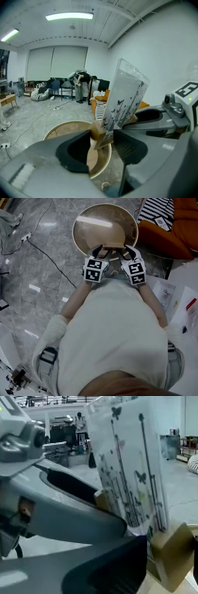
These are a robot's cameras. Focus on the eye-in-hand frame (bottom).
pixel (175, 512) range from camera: 57 in
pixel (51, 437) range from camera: 198 in
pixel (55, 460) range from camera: 183 in
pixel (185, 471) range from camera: 102 in
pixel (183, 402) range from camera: 125 in
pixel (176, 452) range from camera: 146 in
